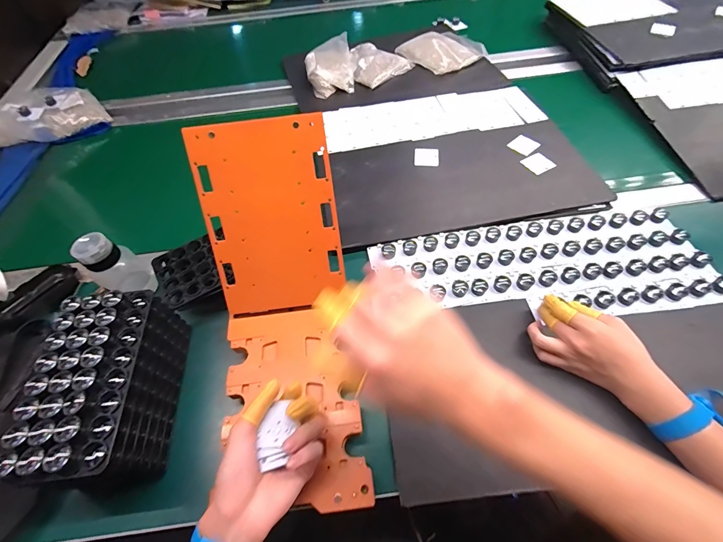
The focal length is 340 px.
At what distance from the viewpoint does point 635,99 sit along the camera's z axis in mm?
697

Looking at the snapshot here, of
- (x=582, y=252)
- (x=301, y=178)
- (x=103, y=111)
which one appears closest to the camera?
(x=301, y=178)

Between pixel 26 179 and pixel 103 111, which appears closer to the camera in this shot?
pixel 26 179

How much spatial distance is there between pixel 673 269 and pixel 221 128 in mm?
640

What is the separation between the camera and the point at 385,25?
1.19m

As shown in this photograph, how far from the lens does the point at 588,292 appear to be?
0.48 metres

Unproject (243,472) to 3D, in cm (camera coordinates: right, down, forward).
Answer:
(-10.4, 17.8, 30.2)

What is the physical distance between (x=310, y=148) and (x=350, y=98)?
1.552 ft

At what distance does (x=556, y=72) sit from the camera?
32.19 inches

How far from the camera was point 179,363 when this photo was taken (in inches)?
17.97

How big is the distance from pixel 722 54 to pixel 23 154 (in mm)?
1493

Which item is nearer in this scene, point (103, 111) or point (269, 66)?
point (103, 111)

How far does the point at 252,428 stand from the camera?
1.066 ft

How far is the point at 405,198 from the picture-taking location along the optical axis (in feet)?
2.02

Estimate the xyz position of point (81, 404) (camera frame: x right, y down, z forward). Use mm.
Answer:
(-273, 130, 332)

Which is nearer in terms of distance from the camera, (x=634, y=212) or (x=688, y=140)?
(x=634, y=212)

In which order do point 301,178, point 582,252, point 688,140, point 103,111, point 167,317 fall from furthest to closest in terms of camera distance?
point 103,111 > point 688,140 > point 582,252 > point 167,317 > point 301,178

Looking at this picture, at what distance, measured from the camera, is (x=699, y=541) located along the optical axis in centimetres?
21.4

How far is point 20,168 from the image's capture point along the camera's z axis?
71.3 centimetres

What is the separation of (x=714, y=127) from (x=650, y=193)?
0.844 feet

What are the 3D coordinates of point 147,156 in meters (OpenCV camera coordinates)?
(-0.504, -0.269, 0.801)

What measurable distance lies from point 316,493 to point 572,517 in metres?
0.73

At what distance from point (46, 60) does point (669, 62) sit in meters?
1.63
